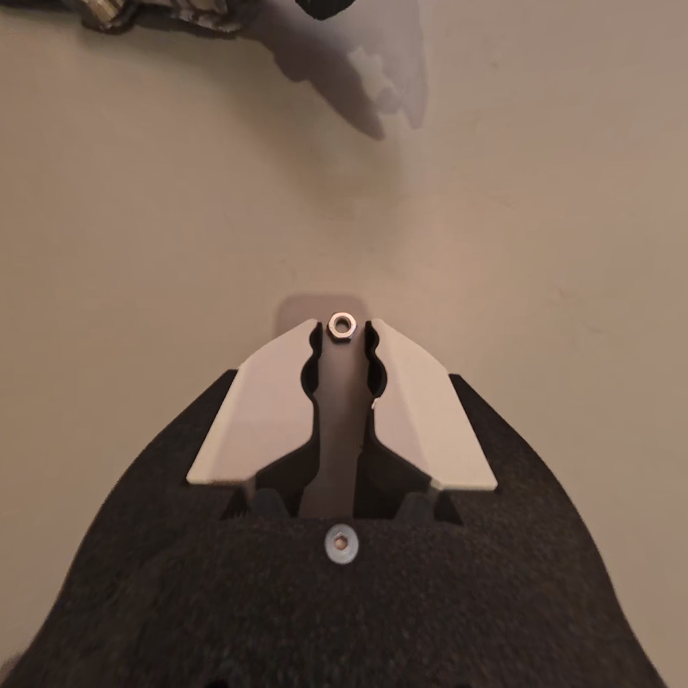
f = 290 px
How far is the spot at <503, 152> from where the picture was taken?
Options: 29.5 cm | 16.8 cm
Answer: 16.8 cm
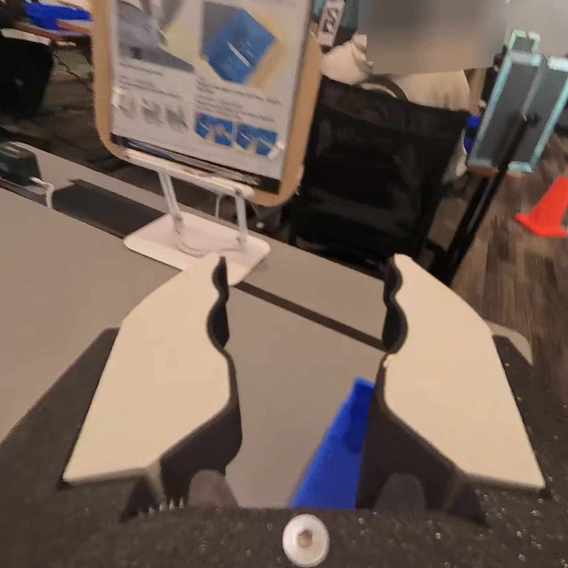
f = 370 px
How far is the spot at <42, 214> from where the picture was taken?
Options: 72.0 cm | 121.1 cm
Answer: 72.0 cm
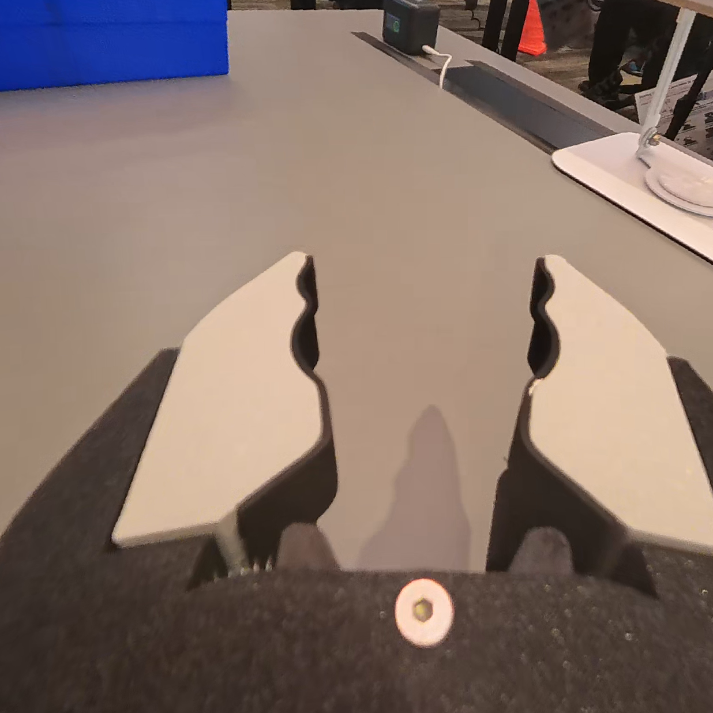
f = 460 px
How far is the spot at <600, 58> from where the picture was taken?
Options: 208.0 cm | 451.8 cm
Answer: 208.0 cm
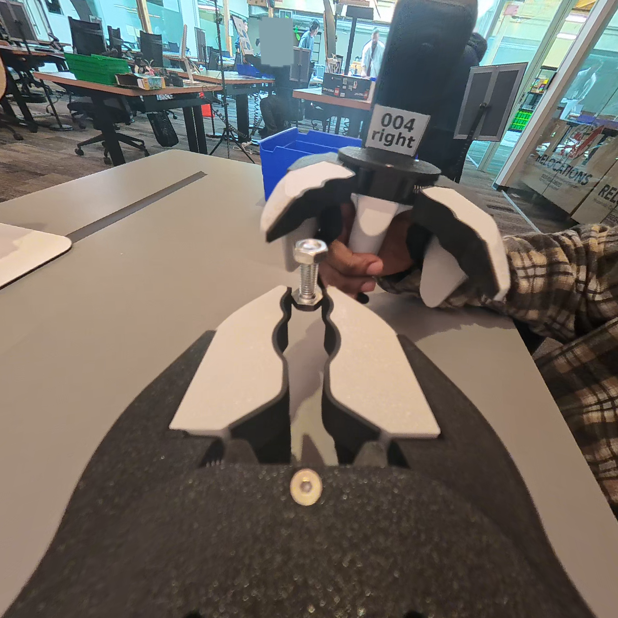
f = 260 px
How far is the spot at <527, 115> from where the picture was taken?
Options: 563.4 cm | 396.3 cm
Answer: 396.3 cm
